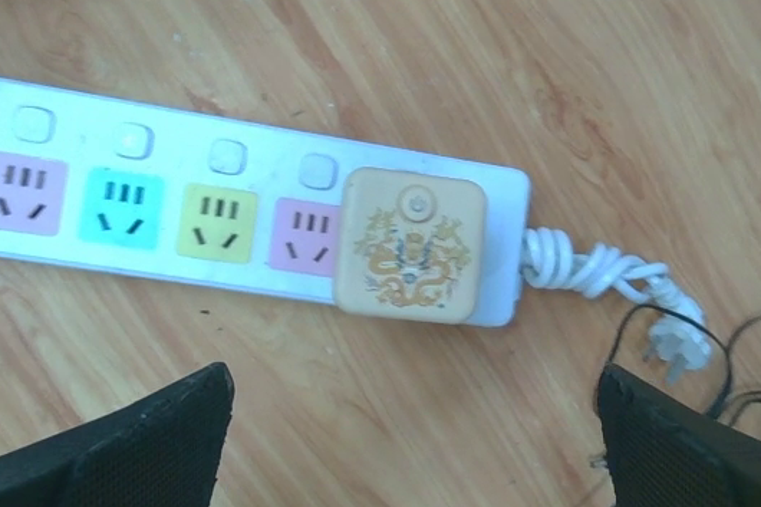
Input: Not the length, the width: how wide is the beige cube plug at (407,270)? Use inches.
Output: 2.1
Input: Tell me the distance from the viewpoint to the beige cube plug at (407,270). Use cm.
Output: 23.6
